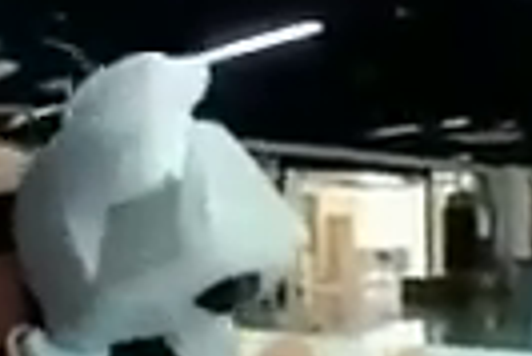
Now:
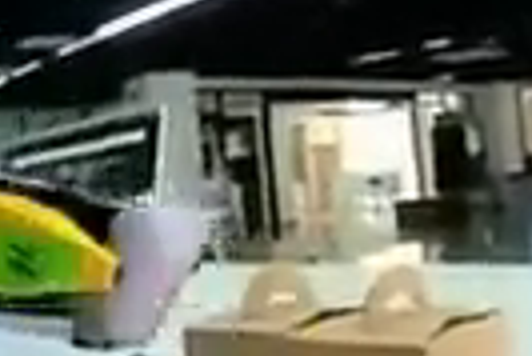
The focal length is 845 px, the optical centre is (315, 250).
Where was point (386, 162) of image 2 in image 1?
[396, 237]
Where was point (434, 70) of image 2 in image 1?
[450, 148]
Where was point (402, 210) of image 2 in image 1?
[408, 286]
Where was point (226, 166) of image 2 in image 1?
hidden
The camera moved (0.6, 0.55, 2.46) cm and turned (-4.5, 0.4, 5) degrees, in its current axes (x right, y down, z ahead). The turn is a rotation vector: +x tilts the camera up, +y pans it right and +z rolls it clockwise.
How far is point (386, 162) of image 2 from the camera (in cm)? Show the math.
Match in image 1: (396, 237)
Lens distortion: small
Without the rotation = (396, 237) rotated by (4.5, -0.4, -5) degrees = (386, 164)
Shift in y = 164 - 162 = 2 px, too small to triangulate
Depth ≈ 543.9 cm
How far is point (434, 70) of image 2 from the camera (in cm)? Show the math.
Match in image 1: (450, 148)
Lens distortion: small
Without the rotation = (450, 148) rotated by (4.5, -0.4, -5) degrees = (433, 69)
Shift in x = 433 - 434 = -1 px, too small to triangulate
Depth ≈ 542.3 cm
